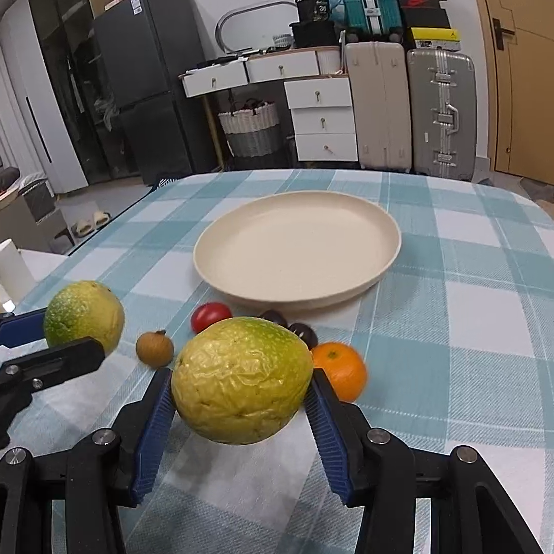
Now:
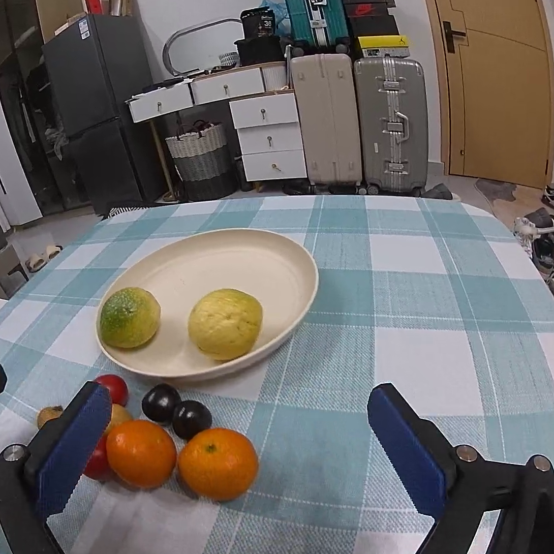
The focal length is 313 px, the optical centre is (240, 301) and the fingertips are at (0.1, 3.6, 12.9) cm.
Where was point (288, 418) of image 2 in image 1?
[382, 344]
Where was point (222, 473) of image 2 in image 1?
[342, 377]
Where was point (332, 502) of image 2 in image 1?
[425, 414]
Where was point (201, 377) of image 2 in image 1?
[304, 306]
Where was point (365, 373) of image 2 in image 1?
[441, 315]
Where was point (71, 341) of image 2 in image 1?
[159, 280]
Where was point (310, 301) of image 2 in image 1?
[395, 253]
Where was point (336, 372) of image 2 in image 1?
[418, 312]
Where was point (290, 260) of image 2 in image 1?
[374, 220]
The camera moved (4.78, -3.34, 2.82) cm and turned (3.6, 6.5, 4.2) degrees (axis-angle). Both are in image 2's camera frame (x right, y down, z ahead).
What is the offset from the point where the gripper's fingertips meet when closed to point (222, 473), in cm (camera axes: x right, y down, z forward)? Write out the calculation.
In image 1: (342, 377)
Lens distortion: too large to triangulate
Depth ≈ 13.0 cm
Right of the camera ≈ -0.8 cm
Down from the camera ≈ 8.1 cm
From the fingertips = (right, down, depth) − fingertips = (-0.8, 8.1, 13.0) − (0.1, 3.6, 12.9) = (-0.9, 4.5, 0.1) cm
If I closed now, would that point be between the fingertips? no
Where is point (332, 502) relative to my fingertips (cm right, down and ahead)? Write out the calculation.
In image 1: (425, 414)
Lens distortion: too large to triangulate
Depth ≈ 12.8 cm
Right of the camera ≈ 4.6 cm
Down from the camera ≈ 10.1 cm
From the fingertips = (right, down, depth) − fingertips = (4.6, 10.1, 12.8) − (0.1, 3.6, 12.9) = (4.5, 6.5, -0.1) cm
If I closed now, would that point be between the fingertips? no
